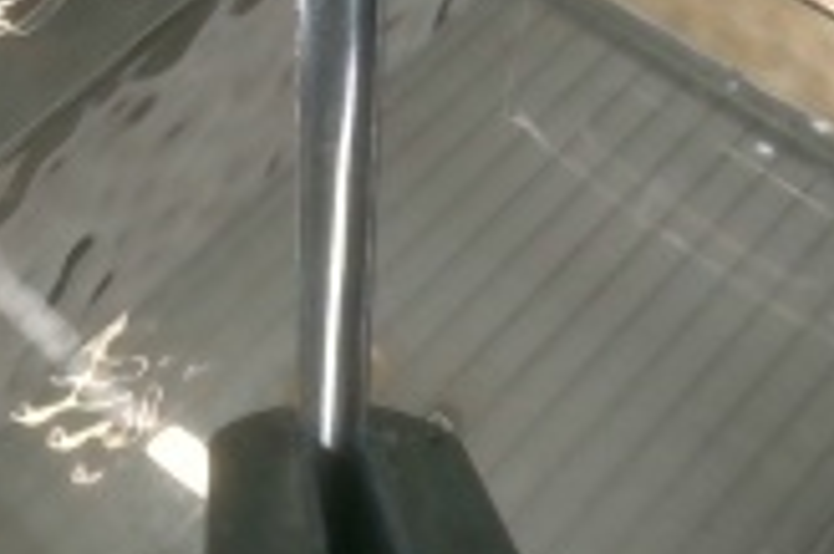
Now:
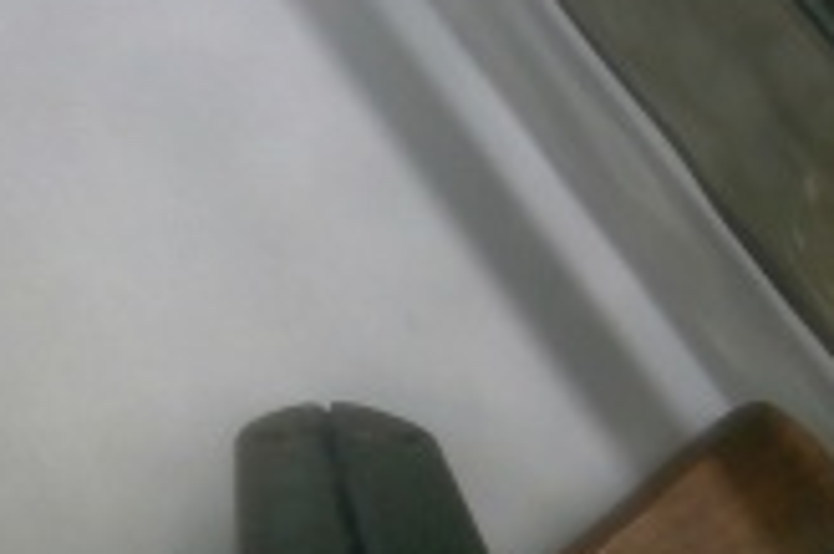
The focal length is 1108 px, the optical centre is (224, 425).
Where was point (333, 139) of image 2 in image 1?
out of view
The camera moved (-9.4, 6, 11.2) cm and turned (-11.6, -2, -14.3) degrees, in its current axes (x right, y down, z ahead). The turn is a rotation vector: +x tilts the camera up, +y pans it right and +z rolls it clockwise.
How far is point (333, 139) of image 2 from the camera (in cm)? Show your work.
Same point in image 1: out of view, so can't triangulate
Depth ≈ 12.2 cm
